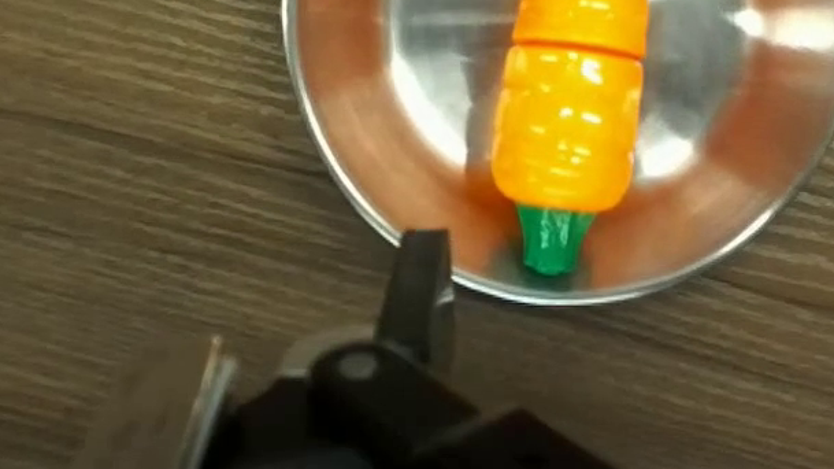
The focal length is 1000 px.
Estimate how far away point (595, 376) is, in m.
0.284
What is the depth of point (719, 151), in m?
0.268
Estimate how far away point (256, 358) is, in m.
0.276
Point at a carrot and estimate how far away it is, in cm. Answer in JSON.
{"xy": [575, 71], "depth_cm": 23.5}
